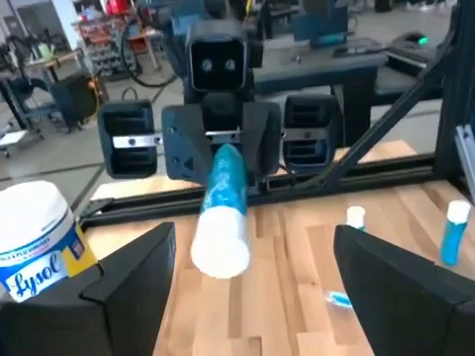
- How far are you from the small blue bottle at [457, 214]? Measure from the fingertips. (Unit: mm)
- Right now, the small blue bottle at [457, 214] is 408 mm from the gripper tips.
